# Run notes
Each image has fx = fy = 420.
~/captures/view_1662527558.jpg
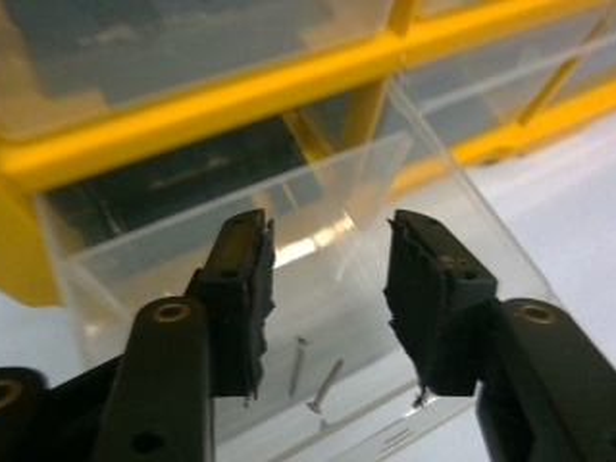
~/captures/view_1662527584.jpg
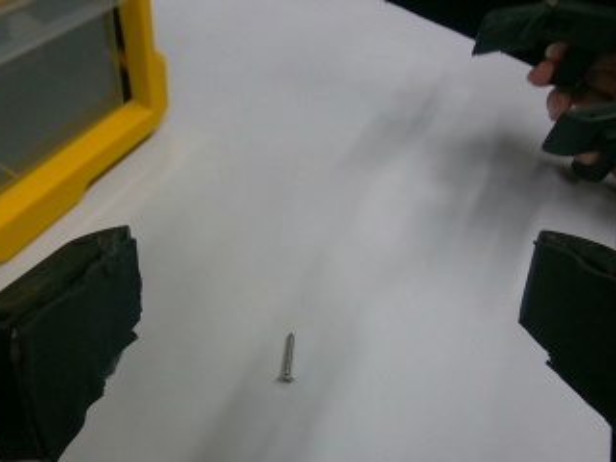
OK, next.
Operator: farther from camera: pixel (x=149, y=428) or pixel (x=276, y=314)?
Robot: Pixel (x=276, y=314).
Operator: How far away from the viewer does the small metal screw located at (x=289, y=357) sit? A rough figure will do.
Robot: 8 inches.
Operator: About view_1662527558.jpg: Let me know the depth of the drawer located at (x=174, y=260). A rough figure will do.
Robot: 5 inches.
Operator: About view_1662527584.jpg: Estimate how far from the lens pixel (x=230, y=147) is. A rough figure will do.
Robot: 10 inches.
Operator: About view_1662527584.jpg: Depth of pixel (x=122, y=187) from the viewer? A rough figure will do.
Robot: 9 inches.
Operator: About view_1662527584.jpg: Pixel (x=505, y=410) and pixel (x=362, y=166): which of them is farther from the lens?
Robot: Pixel (x=362, y=166).
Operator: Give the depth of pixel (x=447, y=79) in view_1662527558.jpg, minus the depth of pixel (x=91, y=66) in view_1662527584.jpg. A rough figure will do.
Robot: -2 inches.
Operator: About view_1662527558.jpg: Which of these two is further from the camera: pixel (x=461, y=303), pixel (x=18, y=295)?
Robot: Pixel (x=18, y=295).
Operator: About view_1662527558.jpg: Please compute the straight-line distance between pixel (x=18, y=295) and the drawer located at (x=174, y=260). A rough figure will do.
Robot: 2 inches.
